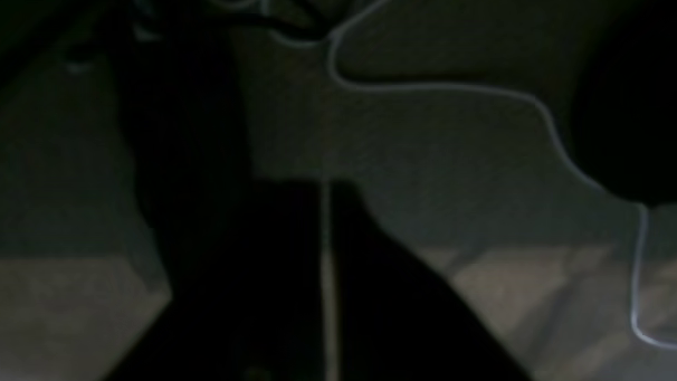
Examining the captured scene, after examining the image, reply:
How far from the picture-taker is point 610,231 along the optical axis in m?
0.719

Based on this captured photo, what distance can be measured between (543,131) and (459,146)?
88 mm

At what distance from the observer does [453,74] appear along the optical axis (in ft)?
2.055

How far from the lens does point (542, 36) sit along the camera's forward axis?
2.015 feet

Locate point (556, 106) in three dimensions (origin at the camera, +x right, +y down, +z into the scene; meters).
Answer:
(0.221, -0.082, 0.645)

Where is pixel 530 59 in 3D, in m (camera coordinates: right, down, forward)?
(0.186, -0.124, 0.624)

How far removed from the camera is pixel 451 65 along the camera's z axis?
24.54 inches

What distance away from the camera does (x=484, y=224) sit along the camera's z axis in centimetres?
70.2

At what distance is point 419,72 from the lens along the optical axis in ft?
2.049

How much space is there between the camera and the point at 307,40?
60.0 cm

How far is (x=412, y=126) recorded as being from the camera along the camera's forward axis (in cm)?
64.4

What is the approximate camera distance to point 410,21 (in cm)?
60.2

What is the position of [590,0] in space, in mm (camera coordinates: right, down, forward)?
(233, -173, 602)

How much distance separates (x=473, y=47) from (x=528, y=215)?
0.203 meters

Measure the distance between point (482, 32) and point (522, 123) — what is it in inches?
4.11

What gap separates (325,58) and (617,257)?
41.9 centimetres

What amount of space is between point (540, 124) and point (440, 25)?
0.490 feet
